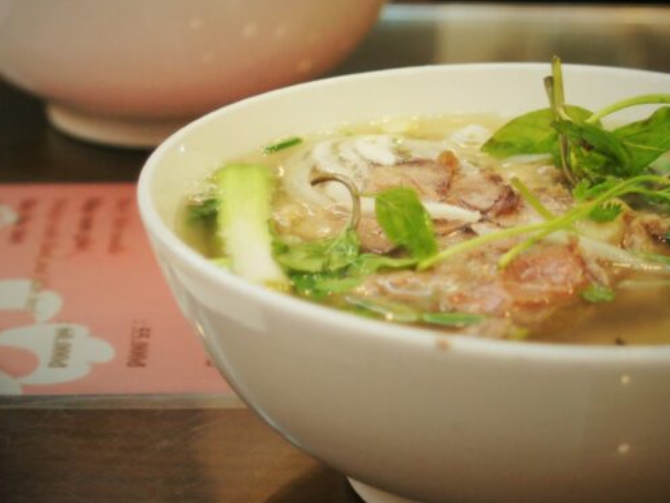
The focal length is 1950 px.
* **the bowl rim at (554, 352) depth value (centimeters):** 48
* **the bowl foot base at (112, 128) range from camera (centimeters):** 79
